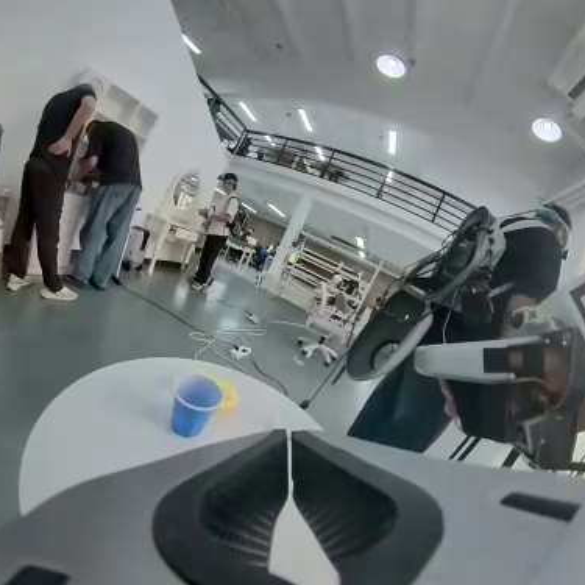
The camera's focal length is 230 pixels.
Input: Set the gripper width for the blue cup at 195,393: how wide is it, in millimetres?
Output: about 63 mm
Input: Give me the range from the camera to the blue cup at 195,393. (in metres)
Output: about 0.327 m
